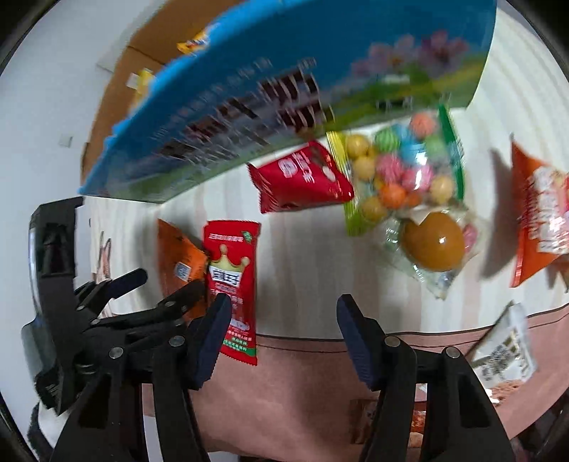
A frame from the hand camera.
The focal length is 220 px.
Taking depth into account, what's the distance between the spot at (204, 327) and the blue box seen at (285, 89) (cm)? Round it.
12
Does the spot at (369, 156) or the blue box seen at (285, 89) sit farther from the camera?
spot at (369, 156)
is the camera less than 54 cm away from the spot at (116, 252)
yes
